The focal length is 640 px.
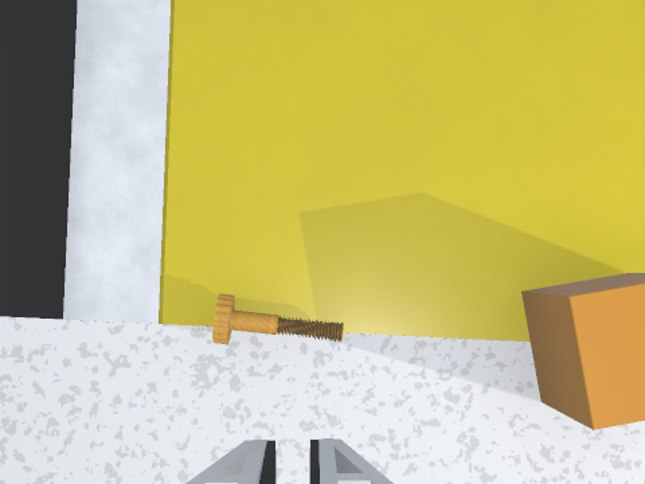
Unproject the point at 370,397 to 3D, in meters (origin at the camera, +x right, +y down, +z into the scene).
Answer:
(0.019, 0.063, 0.258)

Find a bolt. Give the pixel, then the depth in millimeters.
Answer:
[266, 323], 244 millimeters

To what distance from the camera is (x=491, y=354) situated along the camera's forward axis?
0.857 ft

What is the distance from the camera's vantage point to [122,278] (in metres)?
1.042

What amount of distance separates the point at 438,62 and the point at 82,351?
0.187 m

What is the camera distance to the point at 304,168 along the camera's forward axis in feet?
0.857

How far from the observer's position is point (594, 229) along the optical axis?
266 millimetres

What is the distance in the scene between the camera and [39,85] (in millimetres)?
912

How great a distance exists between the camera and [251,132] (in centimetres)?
26.1

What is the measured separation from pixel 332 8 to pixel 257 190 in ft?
0.268

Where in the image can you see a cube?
[622, 348]

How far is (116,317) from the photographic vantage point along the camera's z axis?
40.91 inches

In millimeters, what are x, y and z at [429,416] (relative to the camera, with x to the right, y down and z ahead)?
(43, 71, 259)

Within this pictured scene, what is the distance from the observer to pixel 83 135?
1049mm

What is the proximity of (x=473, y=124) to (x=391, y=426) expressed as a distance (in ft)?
0.422

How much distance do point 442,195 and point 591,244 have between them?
65 millimetres
